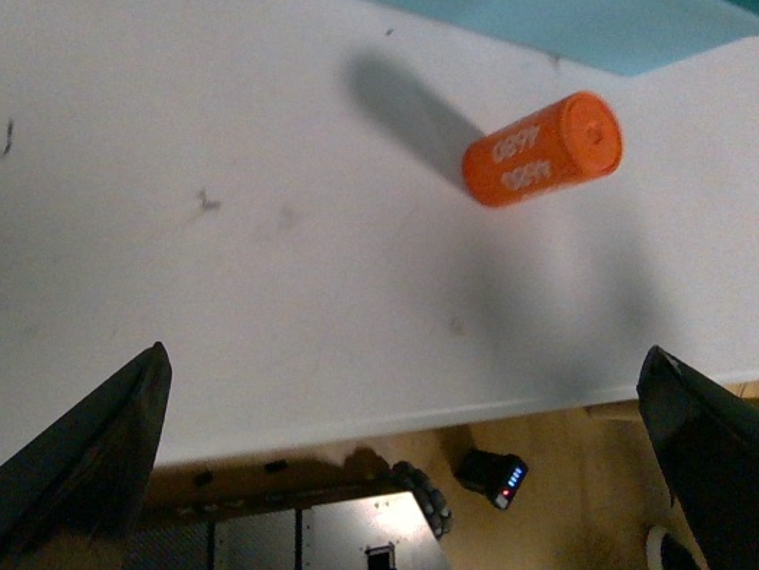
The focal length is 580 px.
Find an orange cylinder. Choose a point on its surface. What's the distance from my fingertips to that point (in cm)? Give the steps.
Where the fingertips would meet: pixel (391, 353), depth ≈ 10.2 cm
Orange cylinder: pixel (567, 143), depth ≈ 28.1 cm
Ahead = object depth − fingertip depth = 28.1 − 10.2 = 17.9 cm
Right of the fingertips ≈ 10.2 cm
Down from the fingertips ≈ -6.4 cm
Straight-line distance = √(ahead² + right² + down²) = √(17.9² + 10.2² + (-6.4)²) = 21.6 cm
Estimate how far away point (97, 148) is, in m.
0.26
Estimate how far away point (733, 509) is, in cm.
7.8
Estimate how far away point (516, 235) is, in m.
0.37
